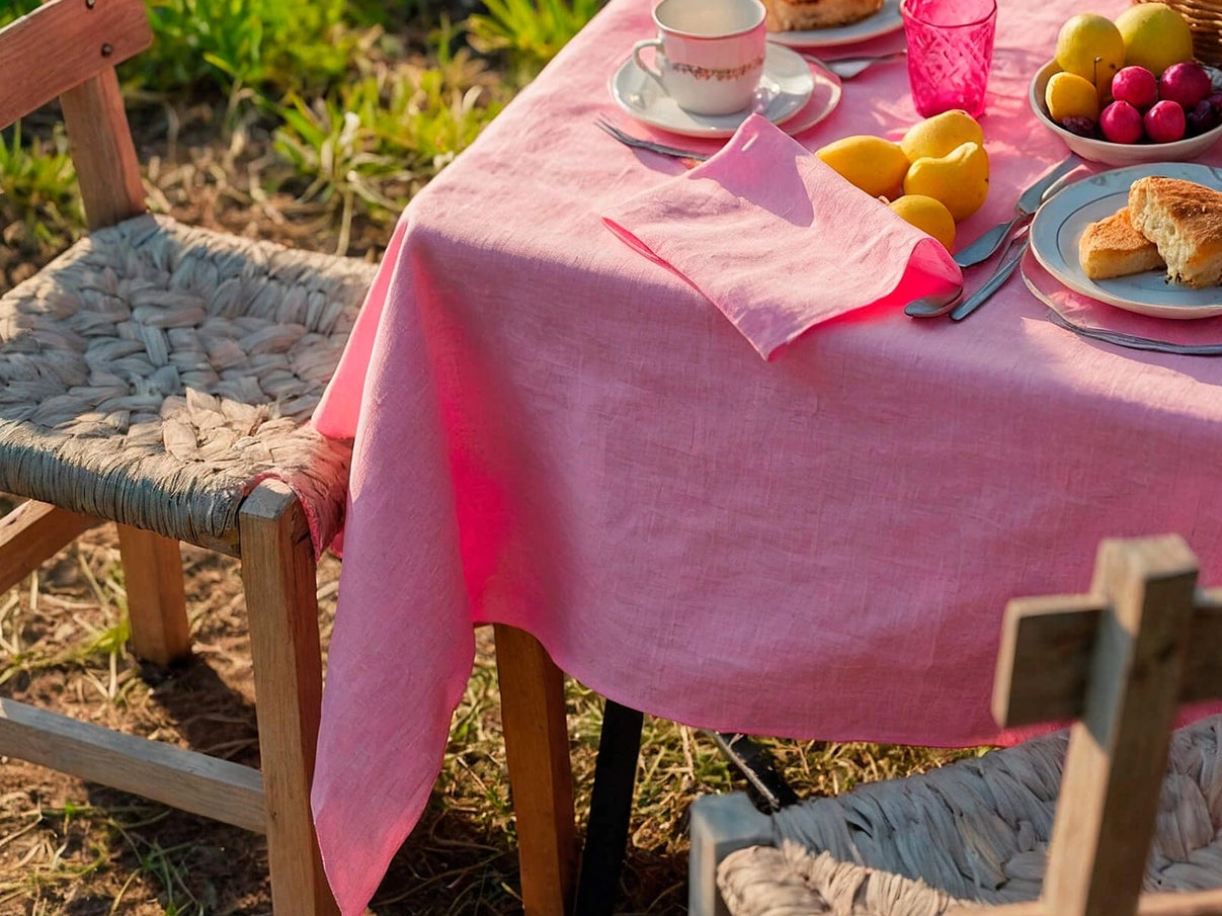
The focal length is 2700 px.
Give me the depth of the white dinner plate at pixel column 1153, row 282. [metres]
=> 1.99
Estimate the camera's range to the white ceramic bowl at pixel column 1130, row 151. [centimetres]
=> 214
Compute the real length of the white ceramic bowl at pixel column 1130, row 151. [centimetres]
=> 15
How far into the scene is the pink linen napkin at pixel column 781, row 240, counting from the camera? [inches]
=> 80
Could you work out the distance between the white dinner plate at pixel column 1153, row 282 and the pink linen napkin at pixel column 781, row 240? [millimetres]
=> 280
